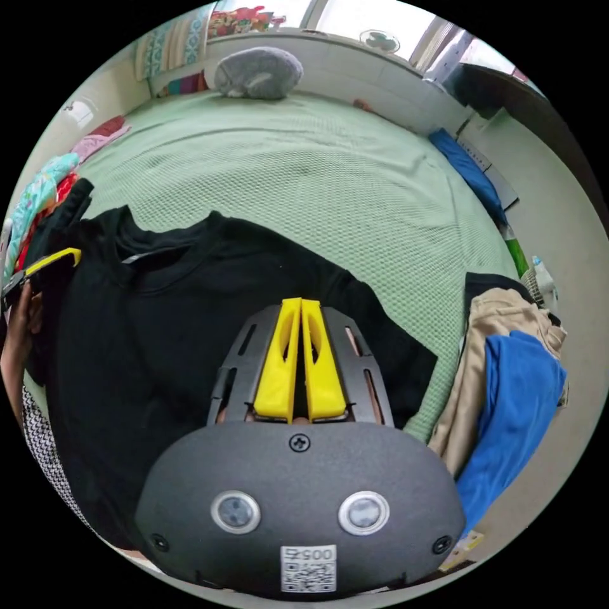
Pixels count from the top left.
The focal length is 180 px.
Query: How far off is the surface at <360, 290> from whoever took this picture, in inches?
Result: 6.3 inches
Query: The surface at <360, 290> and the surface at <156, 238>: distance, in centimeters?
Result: 22.5 centimeters
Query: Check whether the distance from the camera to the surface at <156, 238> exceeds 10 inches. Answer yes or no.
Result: No
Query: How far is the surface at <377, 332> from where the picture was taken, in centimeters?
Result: 15.1 centimeters
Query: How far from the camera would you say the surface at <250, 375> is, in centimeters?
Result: 6.9 centimeters
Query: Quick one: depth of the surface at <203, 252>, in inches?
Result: 5.8 inches
